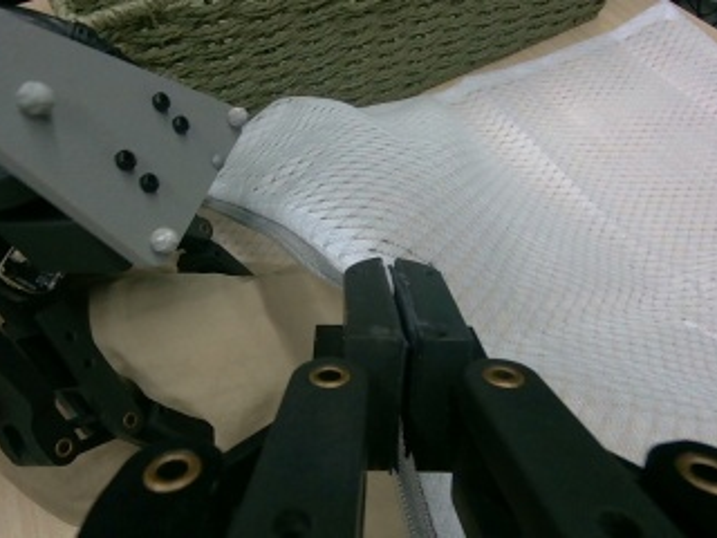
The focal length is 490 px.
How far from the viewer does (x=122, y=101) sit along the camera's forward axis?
107mm

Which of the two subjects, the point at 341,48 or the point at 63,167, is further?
the point at 341,48

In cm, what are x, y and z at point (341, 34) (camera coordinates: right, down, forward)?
(-0.9, -13.0, 27.0)

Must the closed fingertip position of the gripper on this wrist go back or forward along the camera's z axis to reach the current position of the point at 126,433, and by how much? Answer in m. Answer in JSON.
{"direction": "forward", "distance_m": 0.048}

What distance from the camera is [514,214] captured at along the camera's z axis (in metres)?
0.287

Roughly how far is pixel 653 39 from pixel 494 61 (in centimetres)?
11.6

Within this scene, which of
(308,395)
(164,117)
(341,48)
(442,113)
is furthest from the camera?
(442,113)

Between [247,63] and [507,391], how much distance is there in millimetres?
232

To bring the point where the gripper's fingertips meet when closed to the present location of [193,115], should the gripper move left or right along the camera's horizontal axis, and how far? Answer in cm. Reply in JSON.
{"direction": "left", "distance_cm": 4.9}

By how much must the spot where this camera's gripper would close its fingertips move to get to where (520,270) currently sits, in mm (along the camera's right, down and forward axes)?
(81, -6, 151)

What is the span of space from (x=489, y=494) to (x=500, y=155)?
11.01 inches

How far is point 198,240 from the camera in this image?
7.52 inches

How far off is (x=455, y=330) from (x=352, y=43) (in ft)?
0.797

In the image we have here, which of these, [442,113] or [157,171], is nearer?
[157,171]

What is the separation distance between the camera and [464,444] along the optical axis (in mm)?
75

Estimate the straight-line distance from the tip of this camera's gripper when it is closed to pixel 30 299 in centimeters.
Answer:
10.7

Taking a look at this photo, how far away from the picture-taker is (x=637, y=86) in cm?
34.9

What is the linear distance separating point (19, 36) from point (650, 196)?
1.054 feet

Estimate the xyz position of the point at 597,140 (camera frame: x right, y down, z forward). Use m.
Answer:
(0.157, -0.085, 0.324)

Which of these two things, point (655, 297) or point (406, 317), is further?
point (655, 297)

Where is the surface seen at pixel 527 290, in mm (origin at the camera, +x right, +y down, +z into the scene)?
(89, 11, 258)

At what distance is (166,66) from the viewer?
226 millimetres

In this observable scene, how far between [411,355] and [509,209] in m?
0.227

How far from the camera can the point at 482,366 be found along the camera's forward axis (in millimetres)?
74

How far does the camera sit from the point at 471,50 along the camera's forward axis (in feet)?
1.128

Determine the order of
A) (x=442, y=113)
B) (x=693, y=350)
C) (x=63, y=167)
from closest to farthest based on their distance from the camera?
(x=63, y=167), (x=693, y=350), (x=442, y=113)

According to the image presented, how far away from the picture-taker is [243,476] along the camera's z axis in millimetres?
65
